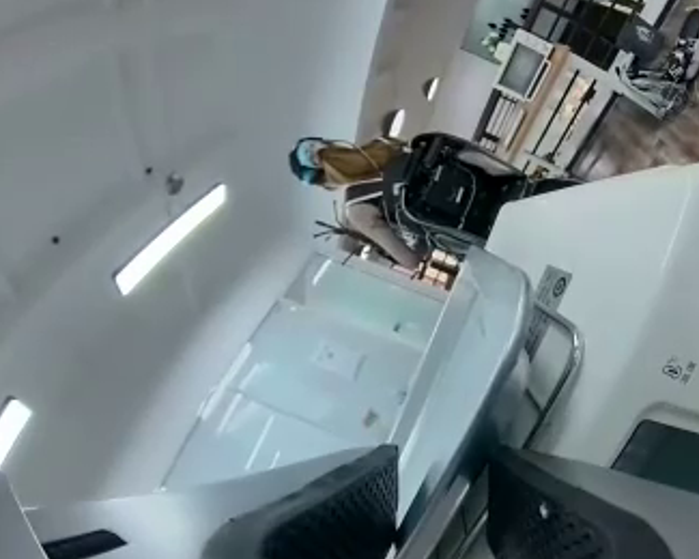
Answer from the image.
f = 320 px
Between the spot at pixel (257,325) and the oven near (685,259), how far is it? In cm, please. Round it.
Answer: About 367 centimetres, straight-line.
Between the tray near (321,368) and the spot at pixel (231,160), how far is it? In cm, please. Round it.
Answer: About 252 centimetres, straight-line.
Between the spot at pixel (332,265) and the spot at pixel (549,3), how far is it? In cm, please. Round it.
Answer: About 361 centimetres, straight-line.
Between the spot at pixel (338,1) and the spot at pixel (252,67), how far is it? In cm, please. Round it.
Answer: About 112 centimetres, straight-line.
